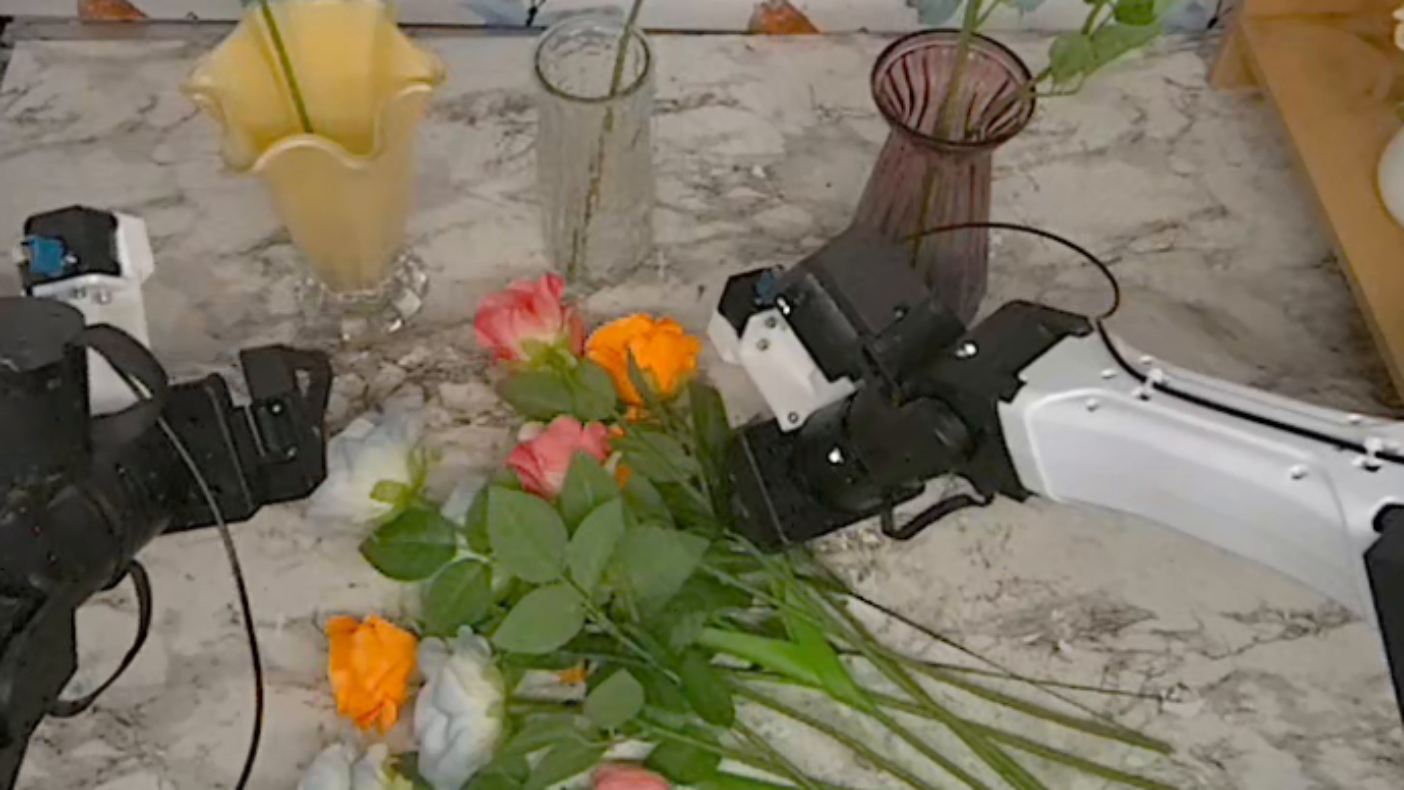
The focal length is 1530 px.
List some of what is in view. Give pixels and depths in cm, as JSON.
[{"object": "orange rose", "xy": [373, 660], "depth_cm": 86.0}, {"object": "white rose", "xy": [458, 703], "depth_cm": 83.5}, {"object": "purple ribbed glass vase", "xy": [943, 98], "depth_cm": 95.0}, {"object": "clear ribbed glass vase", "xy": [591, 96], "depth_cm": 95.6}]
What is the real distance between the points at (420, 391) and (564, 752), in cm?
27.0
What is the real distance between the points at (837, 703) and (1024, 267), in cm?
35.7
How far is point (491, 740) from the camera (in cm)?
83.0
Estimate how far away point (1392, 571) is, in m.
0.48
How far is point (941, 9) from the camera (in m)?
1.23
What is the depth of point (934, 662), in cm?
90.0
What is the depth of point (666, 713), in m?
0.86
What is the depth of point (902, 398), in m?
0.70
